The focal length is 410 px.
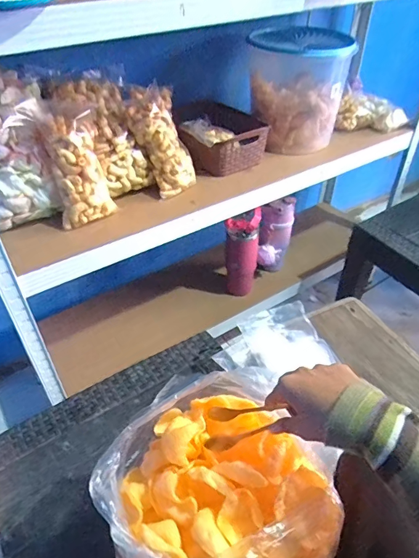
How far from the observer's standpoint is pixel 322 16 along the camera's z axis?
4.079 ft

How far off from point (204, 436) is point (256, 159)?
0.721 m

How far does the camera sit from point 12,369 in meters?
1.268

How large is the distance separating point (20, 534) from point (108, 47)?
0.977 metres

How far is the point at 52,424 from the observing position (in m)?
0.684

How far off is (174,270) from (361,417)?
0.966m

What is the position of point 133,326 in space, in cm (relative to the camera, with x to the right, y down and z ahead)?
(-23.2, 14.5, 125.9)

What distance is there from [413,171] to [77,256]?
1.927 m

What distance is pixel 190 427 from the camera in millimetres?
460

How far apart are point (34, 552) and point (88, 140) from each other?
67.2 centimetres

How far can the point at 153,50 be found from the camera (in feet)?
3.276

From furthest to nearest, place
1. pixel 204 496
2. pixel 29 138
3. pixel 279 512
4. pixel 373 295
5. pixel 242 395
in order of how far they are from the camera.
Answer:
pixel 373 295 → pixel 29 138 → pixel 242 395 → pixel 204 496 → pixel 279 512

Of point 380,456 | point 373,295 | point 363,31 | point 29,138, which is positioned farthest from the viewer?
point 373,295

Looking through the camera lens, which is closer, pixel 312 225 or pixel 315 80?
pixel 315 80

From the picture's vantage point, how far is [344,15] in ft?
4.076

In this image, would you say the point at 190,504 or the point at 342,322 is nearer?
the point at 190,504

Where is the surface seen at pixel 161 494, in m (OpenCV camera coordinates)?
(-0.051, 0.232, 0.444)

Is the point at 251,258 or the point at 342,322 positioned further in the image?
the point at 251,258

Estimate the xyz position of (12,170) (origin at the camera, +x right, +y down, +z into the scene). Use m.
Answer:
(-0.363, -0.199, 0.761)

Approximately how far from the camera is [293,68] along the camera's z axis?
1.123m

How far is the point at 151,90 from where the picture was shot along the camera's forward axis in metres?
0.892

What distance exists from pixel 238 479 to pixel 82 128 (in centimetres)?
66.4

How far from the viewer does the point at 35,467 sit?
0.631 metres
